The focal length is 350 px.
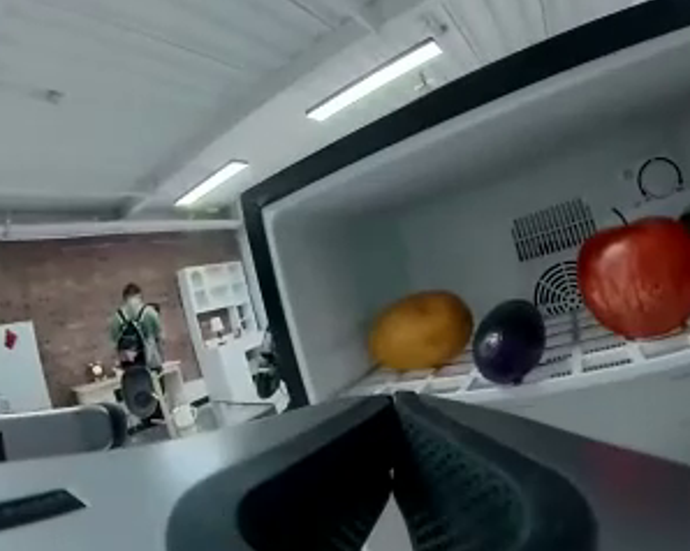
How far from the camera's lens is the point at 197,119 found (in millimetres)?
2890

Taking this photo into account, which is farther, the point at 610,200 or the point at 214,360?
the point at 214,360

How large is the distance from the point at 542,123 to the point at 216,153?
3.639 m

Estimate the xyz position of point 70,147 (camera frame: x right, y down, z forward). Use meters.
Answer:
(-2.526, -1.057, 2.672)

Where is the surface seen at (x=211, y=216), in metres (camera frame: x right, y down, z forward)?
(-2.014, -0.846, 5.130)

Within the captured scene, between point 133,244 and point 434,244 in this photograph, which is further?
point 133,244

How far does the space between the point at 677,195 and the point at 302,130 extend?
3565 millimetres

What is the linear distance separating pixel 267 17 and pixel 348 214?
2259mm

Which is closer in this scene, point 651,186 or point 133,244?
point 651,186

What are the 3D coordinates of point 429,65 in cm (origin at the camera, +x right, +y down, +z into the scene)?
(75.7, -194.2, 281.6)

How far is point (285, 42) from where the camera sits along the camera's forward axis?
2.152 m

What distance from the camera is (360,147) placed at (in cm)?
20.8

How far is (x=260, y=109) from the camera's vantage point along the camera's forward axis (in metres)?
2.733

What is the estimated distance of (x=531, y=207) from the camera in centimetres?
33.1

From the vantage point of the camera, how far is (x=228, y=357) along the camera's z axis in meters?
4.750

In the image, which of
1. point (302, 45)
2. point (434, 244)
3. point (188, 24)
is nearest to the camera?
point (434, 244)

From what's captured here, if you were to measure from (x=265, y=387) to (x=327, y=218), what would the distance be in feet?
10.458

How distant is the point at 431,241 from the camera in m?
0.397

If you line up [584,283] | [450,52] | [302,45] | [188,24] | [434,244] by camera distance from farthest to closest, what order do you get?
[450,52] → [302,45] → [188,24] → [434,244] → [584,283]

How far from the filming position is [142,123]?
2712 mm

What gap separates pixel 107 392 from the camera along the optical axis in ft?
12.633

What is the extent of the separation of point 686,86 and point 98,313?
507.0cm

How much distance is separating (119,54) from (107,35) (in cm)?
18.8
